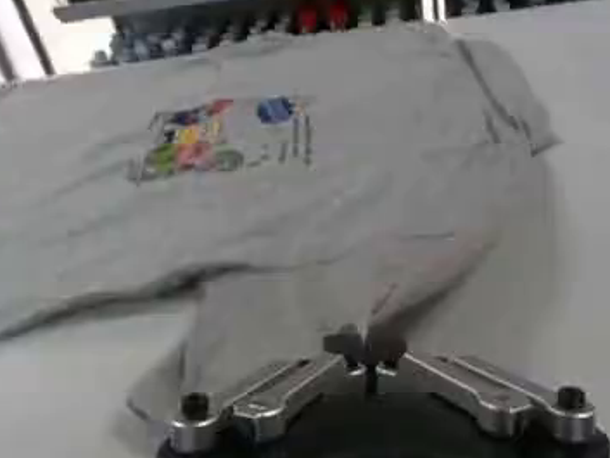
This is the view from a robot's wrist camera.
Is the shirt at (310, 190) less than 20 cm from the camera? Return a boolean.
False

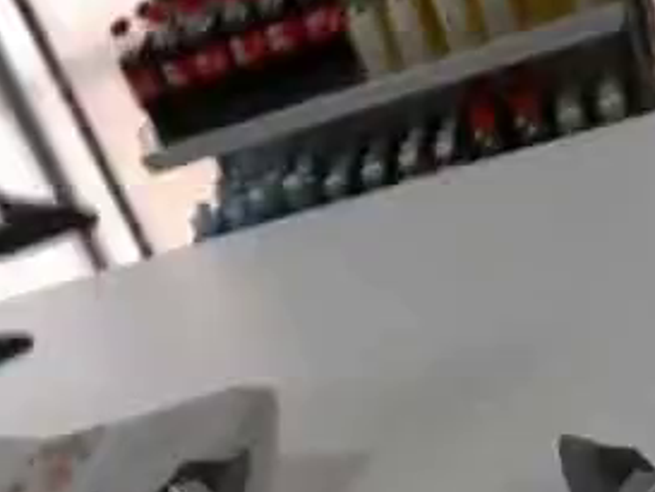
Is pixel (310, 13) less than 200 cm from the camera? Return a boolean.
True

